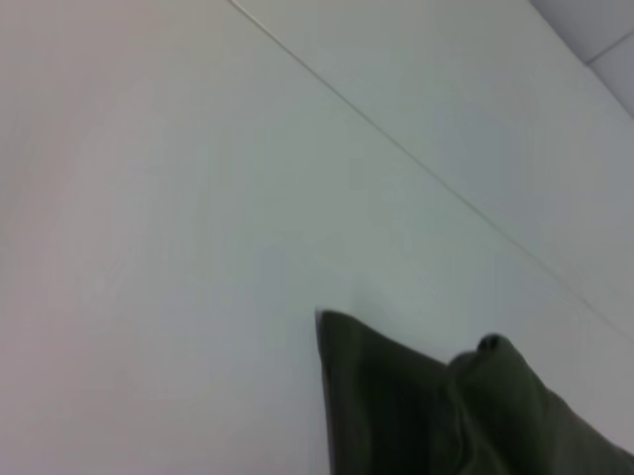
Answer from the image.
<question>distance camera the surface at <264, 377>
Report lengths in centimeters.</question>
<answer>22.6 cm</answer>
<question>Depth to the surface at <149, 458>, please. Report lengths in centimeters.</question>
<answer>18.1 cm</answer>
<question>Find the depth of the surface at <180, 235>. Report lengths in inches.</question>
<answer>9.1 in</answer>
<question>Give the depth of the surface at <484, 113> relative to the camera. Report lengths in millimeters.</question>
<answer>539 mm</answer>
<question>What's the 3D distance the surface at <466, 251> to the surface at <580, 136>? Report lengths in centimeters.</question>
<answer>43.6 cm</answer>
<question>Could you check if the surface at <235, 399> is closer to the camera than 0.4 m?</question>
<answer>yep</answer>
